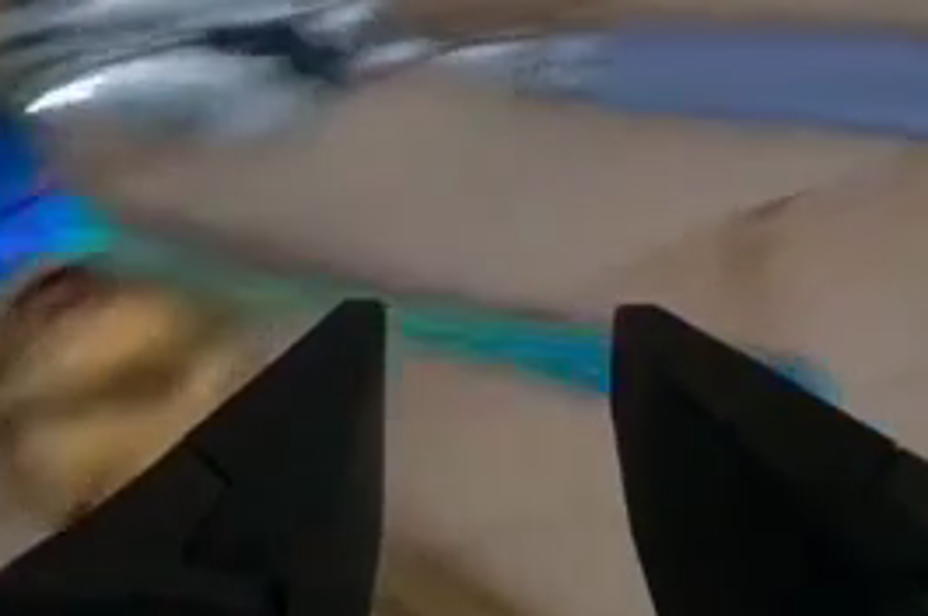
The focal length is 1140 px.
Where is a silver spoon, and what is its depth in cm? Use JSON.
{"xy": [187, 19], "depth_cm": 16.4}
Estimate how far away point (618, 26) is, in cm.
17.8
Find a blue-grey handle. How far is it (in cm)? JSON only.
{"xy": [873, 82], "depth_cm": 18.5}
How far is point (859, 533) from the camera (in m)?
0.06
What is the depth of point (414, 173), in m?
0.18
